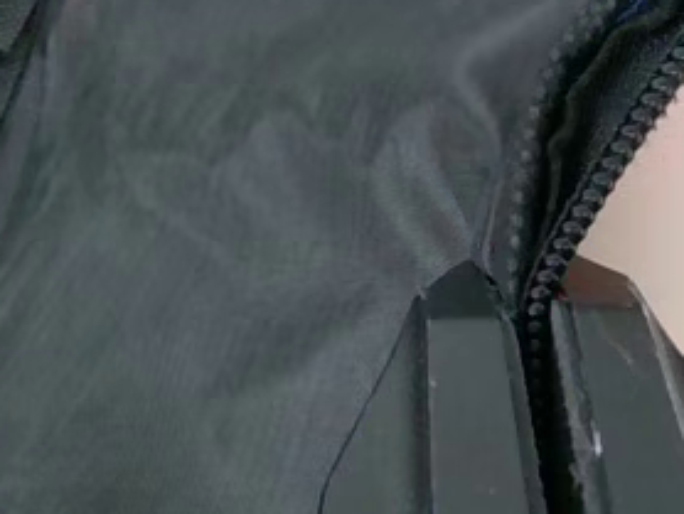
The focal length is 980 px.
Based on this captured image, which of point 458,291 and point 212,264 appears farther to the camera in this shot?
point 212,264

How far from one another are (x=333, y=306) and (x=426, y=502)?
5.3 centimetres

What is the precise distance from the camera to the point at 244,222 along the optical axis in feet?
0.418

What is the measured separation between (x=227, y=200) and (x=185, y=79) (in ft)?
0.080

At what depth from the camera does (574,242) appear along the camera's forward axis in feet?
0.261

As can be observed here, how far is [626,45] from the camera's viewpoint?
0.267 ft

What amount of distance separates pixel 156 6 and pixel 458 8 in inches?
1.97

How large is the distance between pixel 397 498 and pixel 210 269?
2.60 inches

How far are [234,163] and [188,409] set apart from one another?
0.113 feet

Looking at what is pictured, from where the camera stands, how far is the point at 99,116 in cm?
14.6

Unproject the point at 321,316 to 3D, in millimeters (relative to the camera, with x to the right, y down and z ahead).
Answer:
(-2, 7, 116)

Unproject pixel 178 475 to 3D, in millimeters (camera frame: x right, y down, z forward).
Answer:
(-19, 25, 114)

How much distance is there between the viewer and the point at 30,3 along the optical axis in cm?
15.7

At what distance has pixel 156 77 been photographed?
0.480 feet

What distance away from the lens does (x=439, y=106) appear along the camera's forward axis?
123mm

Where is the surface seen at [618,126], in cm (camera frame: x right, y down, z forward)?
(2.3, -1.1, 8.0)

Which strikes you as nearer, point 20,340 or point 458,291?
point 458,291

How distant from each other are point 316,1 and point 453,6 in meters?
0.022

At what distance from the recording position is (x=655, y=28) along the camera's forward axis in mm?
80

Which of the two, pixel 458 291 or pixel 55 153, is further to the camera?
pixel 55 153

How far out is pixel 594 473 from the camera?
0.065 meters
